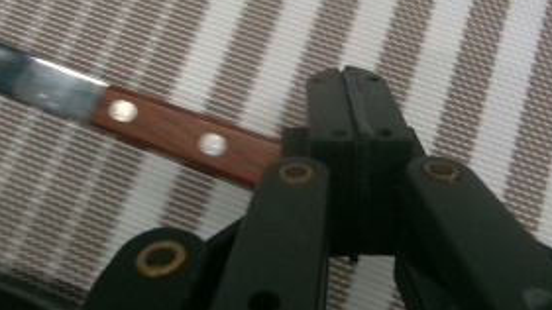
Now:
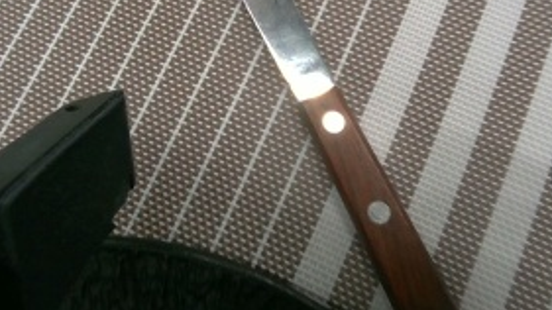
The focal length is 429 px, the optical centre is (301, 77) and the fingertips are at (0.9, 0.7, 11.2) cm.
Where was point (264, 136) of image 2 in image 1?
[56, 160]
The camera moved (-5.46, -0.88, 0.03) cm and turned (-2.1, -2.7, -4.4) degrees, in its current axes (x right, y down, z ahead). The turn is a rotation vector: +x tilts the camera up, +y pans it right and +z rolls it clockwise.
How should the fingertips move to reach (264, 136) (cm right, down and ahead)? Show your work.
In image 1: (56, 160)
Lens distortion: small
Without the rotation = (56, 160) rotated by (2.1, 2.7, 4.4) degrees = (79, 124)
Parallax in x = 79 − 264 = -185 px
Pixels from centre = 79 − 301 = -222 px
Depth = (focal length × move right − pixels from centre × move ahead) ÷ parallax = (429 × (-5.46) − (-222) × 0.03) ÷ (-185) = (-2342.34 − (-6.66)) ÷ (-185) = -2335.68 ÷ (-185) = 12.6 cm
Right of the camera = (x − centre x) × depth ÷ focal length = (264 − 301) × 12.6 ÷ 429 = -1.1 cm
Down from the camera = (y − centre y) × depth ÷ focal length = (136 − 77) × 12.6 ÷ 429 = 1.7 cm
From the fingertips = (right, down, depth) − fingertips = (-1.1, 1.7, 12.6) − (0.9, 0.7, 11.2) = (-2.0, 1.0, 1.4) cm
Is that point where the fingertips would close? maybe
